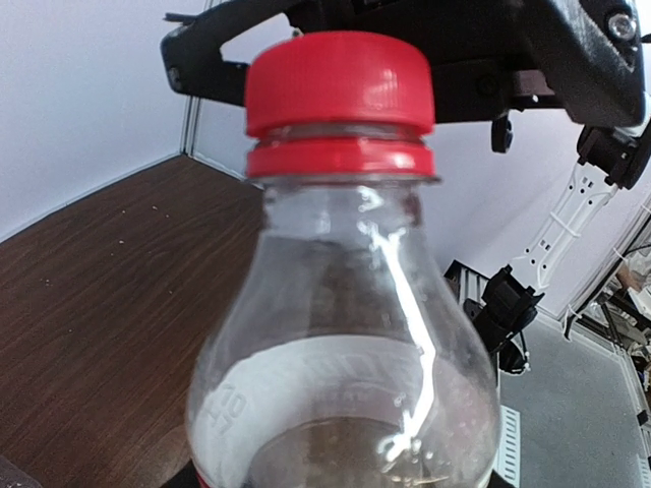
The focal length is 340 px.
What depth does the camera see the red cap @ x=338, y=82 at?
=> 4.8 centimeters
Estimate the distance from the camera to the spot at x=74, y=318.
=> 33.8 centimeters
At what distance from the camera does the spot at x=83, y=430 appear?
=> 24.8 centimeters
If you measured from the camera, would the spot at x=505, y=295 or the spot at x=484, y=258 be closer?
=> The spot at x=505, y=295
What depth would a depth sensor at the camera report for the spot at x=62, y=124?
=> 42.5 centimeters
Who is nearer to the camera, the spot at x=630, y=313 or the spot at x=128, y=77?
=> The spot at x=128, y=77
